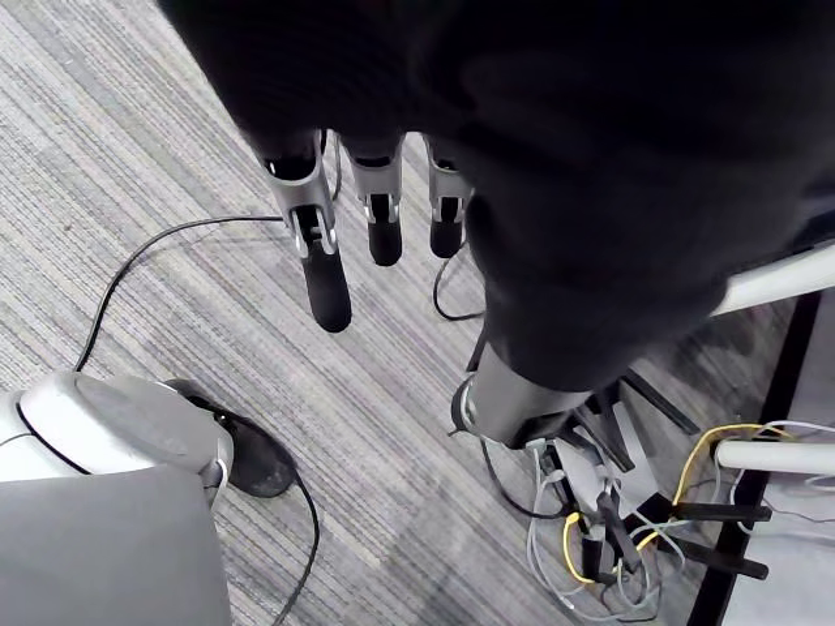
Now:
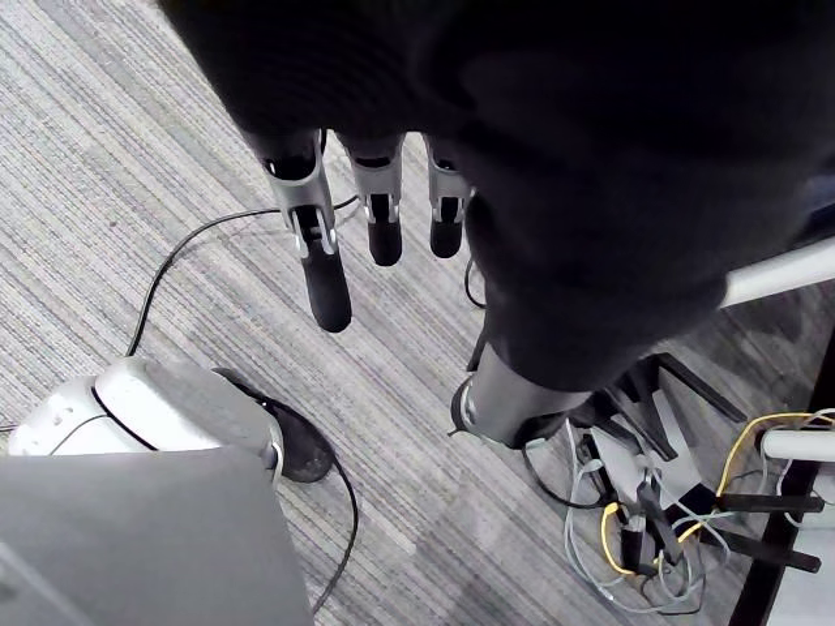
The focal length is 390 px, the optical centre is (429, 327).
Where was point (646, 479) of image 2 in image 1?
[606, 489]
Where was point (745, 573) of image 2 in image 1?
[700, 579]
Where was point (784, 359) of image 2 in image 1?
[737, 372]
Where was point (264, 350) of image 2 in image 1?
[225, 360]
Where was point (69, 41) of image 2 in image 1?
[29, 38]
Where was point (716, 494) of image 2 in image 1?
[673, 503]
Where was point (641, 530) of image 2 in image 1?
[601, 539]
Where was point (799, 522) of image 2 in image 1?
[750, 529]
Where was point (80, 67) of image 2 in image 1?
[39, 65]
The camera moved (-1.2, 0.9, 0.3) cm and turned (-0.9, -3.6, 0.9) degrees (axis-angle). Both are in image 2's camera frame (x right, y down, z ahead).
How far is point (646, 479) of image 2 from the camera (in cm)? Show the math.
Same point in image 1: (606, 489)
Lens distortion: small
With the camera's turn undone = (606, 489) rotated by (0.9, 3.6, -0.9) degrees = (638, 484)
Shift in x = 638 − 646 = -8 px, too small to triangulate
Estimated depth ≈ 62.7 cm
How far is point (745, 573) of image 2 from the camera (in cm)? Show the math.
Same point in image 1: (700, 579)
Lens distortion: small
With the camera's turn undone = (700, 579) rotated by (0.9, 3.6, -0.9) degrees = (739, 578)
Shift in x = 739 − 745 = -6 px, too small to triangulate
Estimated depth ≈ 71.0 cm
